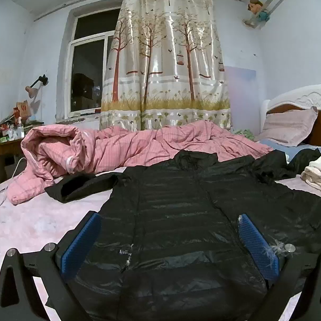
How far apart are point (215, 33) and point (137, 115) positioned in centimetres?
119.7

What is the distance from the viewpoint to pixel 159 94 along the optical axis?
4.334 ft

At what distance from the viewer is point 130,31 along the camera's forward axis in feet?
3.607

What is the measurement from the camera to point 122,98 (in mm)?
1276

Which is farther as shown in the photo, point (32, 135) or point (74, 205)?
point (32, 135)

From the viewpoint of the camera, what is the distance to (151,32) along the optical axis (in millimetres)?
1272

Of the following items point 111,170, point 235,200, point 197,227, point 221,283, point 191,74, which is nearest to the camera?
point 221,283

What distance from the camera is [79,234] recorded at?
0.077 m

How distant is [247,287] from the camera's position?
0.123 metres

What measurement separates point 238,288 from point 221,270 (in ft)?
0.118

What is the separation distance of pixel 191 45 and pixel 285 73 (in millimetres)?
933

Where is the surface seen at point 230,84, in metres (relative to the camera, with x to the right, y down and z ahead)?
(0.696, -0.770, 1.389)

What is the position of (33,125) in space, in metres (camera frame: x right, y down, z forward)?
(-1.330, -0.375, 1.280)

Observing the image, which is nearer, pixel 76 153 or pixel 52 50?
pixel 76 153

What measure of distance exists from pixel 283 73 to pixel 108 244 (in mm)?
1742

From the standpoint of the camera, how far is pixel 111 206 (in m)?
0.381

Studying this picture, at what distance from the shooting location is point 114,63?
1.234 m
